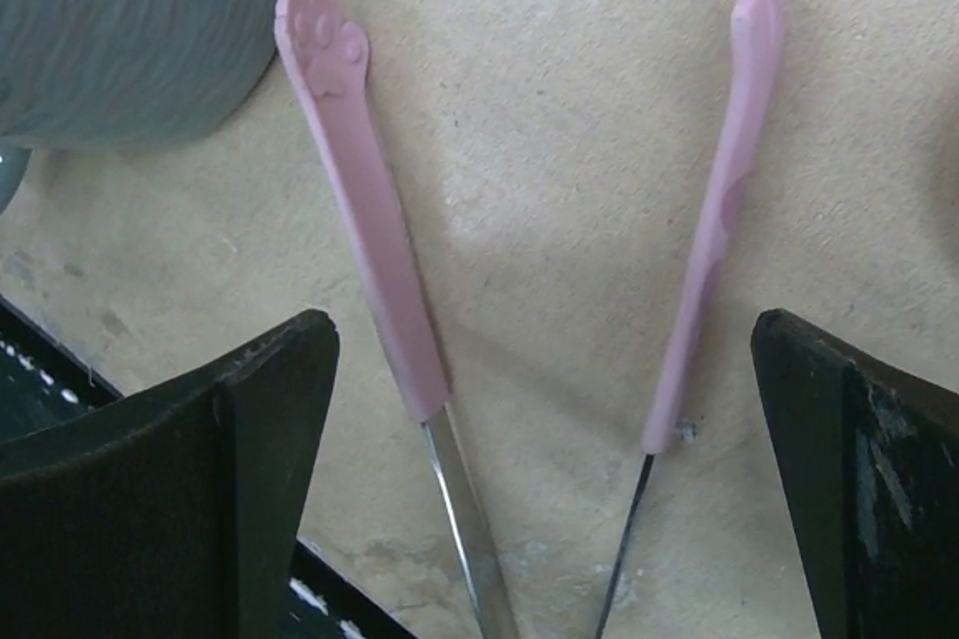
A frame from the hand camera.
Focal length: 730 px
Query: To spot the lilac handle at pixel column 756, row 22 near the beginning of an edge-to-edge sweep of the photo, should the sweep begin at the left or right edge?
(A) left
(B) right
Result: B
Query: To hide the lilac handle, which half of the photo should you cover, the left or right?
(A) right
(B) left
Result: A
